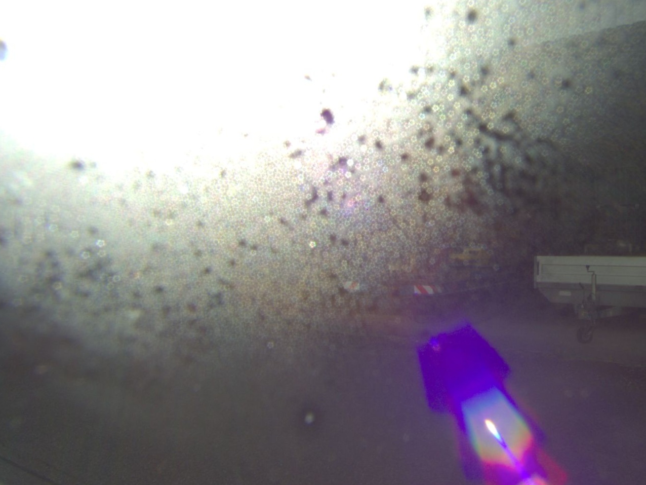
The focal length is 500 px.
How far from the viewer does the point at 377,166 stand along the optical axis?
19.8m

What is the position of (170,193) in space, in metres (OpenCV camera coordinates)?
(-8.71, -2.71, 30.19)

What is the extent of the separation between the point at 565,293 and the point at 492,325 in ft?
4.38

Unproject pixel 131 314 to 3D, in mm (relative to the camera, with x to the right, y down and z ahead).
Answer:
(-3824, 1400, 10633)

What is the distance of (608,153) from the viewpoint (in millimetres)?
16145

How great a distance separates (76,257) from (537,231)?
44.7 ft

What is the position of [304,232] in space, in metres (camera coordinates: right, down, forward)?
(-0.39, -0.21, 11.12)

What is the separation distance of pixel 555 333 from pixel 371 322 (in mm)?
3047

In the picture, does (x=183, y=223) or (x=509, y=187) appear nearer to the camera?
(x=509, y=187)

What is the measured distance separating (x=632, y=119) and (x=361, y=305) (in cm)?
933

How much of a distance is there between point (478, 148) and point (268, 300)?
33.7 feet

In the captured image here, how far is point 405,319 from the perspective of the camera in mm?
8966

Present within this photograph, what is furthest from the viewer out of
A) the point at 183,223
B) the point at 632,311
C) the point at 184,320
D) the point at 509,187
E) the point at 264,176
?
the point at 264,176

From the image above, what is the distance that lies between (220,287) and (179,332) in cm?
264

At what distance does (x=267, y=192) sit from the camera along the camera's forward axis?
25649 millimetres

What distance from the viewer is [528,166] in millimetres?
18720

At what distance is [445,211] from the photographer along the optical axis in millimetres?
13650

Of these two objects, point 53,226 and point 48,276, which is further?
point 53,226

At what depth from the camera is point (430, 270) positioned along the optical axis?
8846 millimetres

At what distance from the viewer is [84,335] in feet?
27.6

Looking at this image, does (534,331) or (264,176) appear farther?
(264,176)

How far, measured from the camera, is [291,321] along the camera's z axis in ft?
29.6

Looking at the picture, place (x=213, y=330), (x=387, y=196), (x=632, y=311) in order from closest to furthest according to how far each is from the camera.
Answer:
(x=632, y=311) → (x=213, y=330) → (x=387, y=196)
